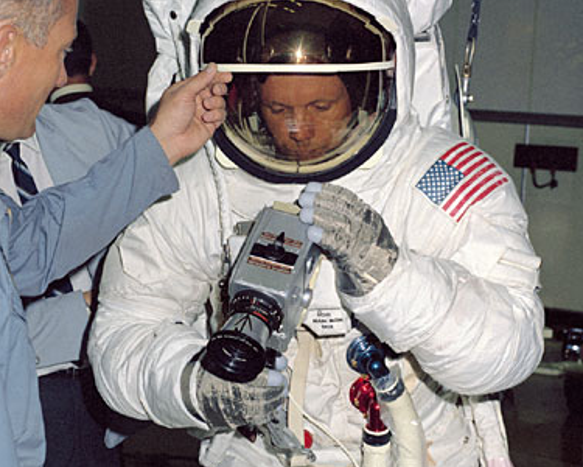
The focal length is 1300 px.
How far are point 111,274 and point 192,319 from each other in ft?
0.64

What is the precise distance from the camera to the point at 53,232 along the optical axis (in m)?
2.42

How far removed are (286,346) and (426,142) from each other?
56 cm

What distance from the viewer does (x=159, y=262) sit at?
2616 mm

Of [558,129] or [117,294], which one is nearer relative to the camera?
[117,294]

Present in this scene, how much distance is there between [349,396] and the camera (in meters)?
2.51

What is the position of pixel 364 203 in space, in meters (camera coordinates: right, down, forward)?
(0.13, -0.05, 2.25)

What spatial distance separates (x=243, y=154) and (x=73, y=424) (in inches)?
34.2

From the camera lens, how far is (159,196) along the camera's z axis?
2.48 metres

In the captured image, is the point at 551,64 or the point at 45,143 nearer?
the point at 45,143

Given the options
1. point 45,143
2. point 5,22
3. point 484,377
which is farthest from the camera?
point 45,143

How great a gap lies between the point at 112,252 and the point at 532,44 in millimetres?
5975

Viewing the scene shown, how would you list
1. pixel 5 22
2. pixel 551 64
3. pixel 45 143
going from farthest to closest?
pixel 551 64 > pixel 45 143 > pixel 5 22

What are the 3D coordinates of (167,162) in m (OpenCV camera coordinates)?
(-0.23, -0.13, 2.45)

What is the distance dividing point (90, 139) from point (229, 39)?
0.75 meters

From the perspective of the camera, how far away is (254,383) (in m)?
2.15

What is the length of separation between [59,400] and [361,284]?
106cm

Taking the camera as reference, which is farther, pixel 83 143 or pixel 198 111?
pixel 83 143

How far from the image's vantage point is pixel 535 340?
2.41m

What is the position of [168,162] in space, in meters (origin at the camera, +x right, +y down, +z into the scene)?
(-0.23, -0.13, 2.45)

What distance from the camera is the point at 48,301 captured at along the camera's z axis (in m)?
2.93

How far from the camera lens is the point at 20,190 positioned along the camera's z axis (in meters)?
2.90

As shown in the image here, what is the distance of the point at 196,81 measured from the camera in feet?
8.05
